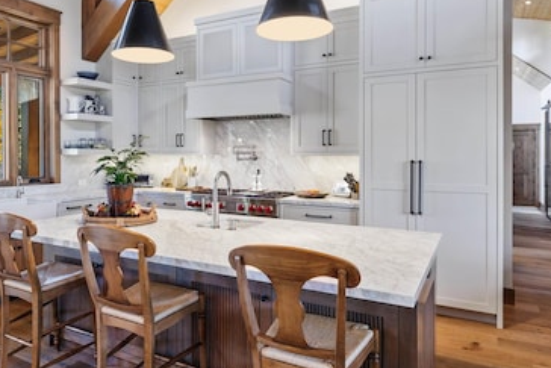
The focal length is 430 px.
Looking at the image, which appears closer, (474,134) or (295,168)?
(474,134)

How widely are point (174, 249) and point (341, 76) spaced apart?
288 centimetres

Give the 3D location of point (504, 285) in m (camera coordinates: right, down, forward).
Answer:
(1.99, 0.88, 4.07)

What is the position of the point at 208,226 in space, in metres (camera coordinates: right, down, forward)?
(-0.44, 0.27, 2.73)

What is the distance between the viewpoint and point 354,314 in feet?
6.63

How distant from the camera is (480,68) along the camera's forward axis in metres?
3.47

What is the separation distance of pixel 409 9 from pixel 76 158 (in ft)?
12.9

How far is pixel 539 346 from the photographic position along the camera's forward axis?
10.7ft

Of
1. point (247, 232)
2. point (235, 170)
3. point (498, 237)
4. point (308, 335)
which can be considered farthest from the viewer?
point (235, 170)

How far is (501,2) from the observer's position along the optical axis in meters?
3.35

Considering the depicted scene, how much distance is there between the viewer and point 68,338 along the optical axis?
115 inches

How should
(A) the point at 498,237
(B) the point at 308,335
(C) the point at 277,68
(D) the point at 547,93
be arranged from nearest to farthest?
(B) the point at 308,335 → (A) the point at 498,237 → (C) the point at 277,68 → (D) the point at 547,93

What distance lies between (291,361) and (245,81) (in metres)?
3.35

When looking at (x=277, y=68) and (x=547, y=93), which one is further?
(x=547, y=93)

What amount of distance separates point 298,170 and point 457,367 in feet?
8.59

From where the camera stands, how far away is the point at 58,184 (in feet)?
15.8

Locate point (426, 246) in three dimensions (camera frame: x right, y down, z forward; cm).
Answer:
(75, 31, 229)

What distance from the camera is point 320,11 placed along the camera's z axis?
7.37 feet

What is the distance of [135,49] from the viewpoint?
265 cm

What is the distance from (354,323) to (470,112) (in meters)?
2.29

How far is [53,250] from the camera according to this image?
281 cm

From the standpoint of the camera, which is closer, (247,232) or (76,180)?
(247,232)

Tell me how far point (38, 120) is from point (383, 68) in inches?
147
